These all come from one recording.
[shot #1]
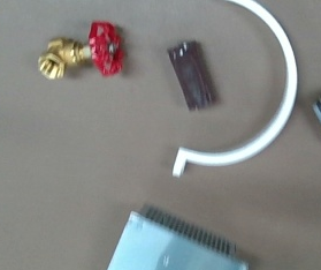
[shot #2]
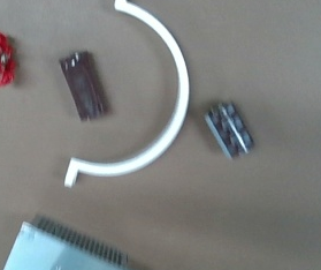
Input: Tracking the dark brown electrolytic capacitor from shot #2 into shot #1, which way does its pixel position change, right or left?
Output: right
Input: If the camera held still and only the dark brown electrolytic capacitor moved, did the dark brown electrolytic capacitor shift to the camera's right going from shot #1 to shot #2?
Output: no
